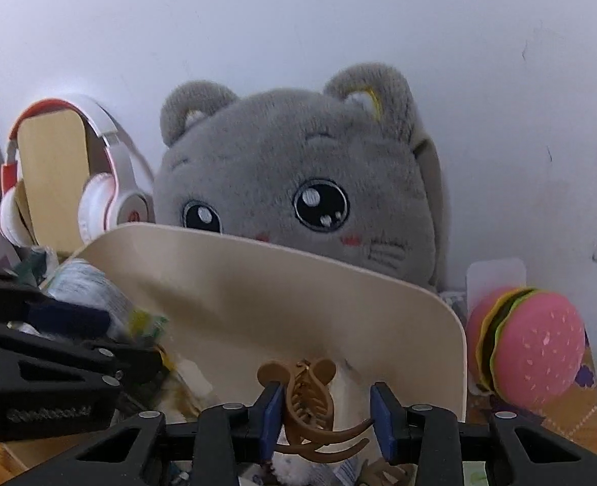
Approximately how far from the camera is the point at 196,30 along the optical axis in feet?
0.984

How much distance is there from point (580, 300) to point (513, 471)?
38.1cm

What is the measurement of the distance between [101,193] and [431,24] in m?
0.338

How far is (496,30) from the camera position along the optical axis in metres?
0.233

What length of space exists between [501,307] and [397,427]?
198 millimetres

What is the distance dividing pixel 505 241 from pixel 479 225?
0.032 meters

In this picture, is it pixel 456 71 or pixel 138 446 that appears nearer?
pixel 138 446

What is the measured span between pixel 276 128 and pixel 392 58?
4.38 inches

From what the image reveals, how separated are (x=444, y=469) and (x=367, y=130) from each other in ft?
0.881

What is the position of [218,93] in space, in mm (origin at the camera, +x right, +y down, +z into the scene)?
(-69, -127, 298)

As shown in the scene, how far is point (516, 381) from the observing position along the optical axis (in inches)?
8.77

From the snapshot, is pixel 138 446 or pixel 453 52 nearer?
pixel 138 446

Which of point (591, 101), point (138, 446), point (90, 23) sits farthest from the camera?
point (90, 23)

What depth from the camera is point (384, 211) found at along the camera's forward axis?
287 mm

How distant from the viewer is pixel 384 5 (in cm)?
25.9

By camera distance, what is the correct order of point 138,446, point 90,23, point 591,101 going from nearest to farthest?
point 138,446 < point 591,101 < point 90,23

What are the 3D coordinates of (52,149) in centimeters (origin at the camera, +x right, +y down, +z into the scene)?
(-28.2, -11.7, 35.8)

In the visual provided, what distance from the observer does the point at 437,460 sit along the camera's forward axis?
6.2 cm

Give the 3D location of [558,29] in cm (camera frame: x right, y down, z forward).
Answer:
(19.0, -17.8, 20.7)

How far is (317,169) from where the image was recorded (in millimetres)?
293

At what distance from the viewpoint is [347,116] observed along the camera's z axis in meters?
0.292

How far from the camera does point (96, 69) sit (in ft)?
1.100
